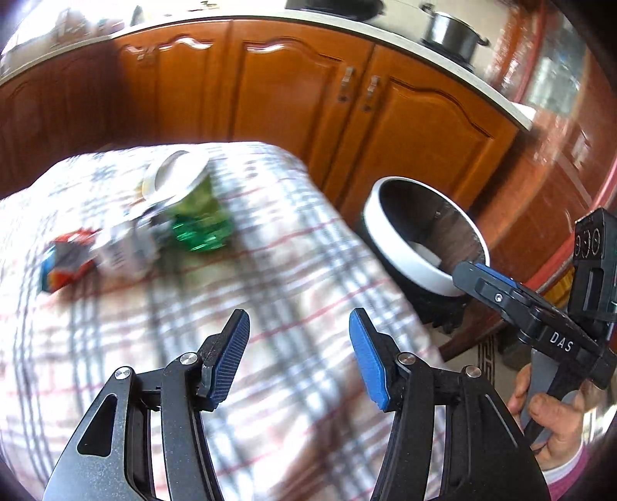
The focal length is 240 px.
The distance between the lens and the spot at pixel (416, 138) is 54 centimeters.
The estimated distance from the spot at pixel (433, 240) to the spot at pixel (146, 299) is 43 centimeters.
From the spot at pixel (441, 415) to the white wrapper near (123, 254) it is 28 centimeters.
The white wrapper near (123, 254) sits 14 centimeters from the camera.
The distance of the spot at pixel (416, 138) from the round bin near (405, 262) is about 49 centimeters.
The green can near (192, 208) and the checked tablecloth near (292, 269) sit about 10 centimeters from each other.
Measured from the camera, the farther of the round bin near (405, 262) and the spot at pixel (146, 299) is the round bin near (405, 262).
Between the checked tablecloth near (292, 269) and the green can near (192, 208), the one closer to the camera is the green can.
